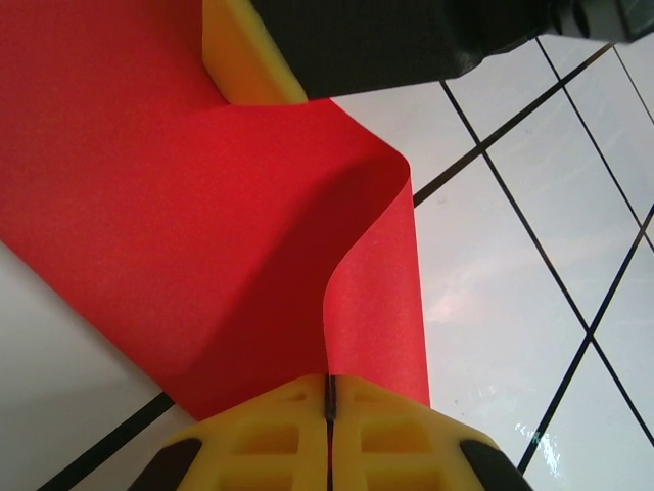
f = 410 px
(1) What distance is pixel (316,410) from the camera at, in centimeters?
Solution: The depth is 7.4 centimeters.
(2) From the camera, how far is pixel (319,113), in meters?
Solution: About 0.131 meters.
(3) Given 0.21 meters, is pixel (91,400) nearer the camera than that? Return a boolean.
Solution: true
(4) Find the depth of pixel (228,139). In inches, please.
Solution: Approximately 4.5 inches.
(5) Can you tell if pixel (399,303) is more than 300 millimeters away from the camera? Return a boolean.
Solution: false
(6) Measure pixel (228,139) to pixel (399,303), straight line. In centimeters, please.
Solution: Close to 7.0 centimeters.
